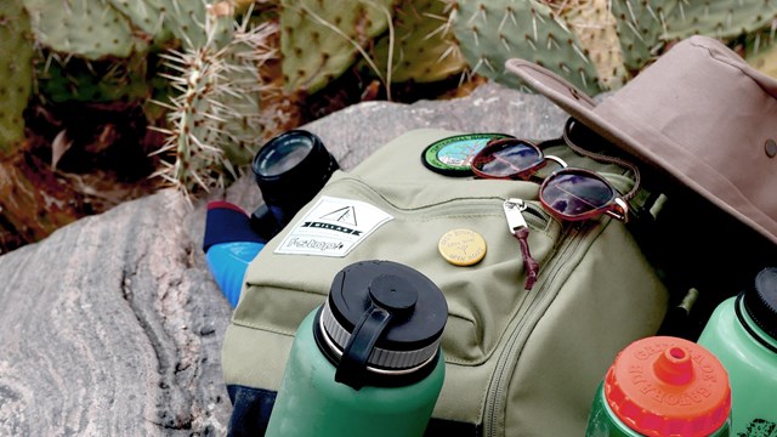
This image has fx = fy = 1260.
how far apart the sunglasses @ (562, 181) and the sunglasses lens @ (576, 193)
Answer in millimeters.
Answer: 17 mm
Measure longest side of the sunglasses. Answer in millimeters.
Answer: 125 mm
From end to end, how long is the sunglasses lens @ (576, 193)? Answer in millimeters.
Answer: 59 mm
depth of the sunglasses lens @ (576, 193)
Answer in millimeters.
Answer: 991 mm
